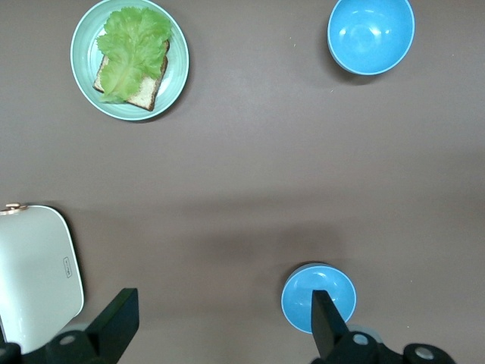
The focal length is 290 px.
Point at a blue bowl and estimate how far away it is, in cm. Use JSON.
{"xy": [371, 32], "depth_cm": 48.7}
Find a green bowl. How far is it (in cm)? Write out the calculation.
Location: (86, 57)
Edges: (70, 60), (189, 60)
Size in the image = 189 - 70 = 119 px
Real size ≈ 19.9 cm
Depth = focal length × real size / size in the image = 290 × 19.9 / 119 = 48.5 cm
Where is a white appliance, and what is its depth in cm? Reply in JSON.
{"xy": [41, 286], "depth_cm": 45.9}
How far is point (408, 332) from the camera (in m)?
0.585
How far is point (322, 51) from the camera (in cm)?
50.0
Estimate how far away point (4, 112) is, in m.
0.524
